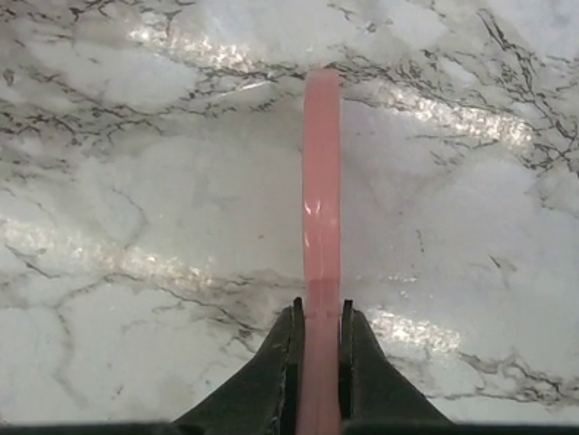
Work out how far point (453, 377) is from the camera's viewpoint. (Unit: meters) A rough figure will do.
About 0.28 m

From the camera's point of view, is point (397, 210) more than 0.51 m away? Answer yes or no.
No

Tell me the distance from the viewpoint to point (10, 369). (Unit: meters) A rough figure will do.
About 0.30 m

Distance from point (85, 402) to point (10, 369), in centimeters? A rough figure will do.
About 4 cm

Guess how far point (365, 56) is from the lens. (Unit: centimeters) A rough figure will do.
About 26 cm

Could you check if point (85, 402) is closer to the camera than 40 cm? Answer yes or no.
Yes

